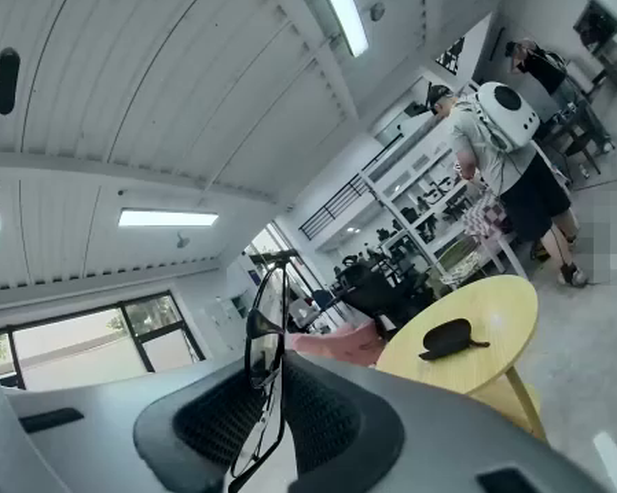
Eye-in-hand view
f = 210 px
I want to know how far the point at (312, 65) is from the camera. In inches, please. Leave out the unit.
71.6
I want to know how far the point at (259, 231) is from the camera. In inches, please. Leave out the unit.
150.8
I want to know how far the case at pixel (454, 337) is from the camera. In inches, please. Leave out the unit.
21.8
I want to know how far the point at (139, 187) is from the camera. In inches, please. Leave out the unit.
62.9
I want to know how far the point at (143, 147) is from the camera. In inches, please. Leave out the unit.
53.0
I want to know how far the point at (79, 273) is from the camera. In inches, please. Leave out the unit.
65.4
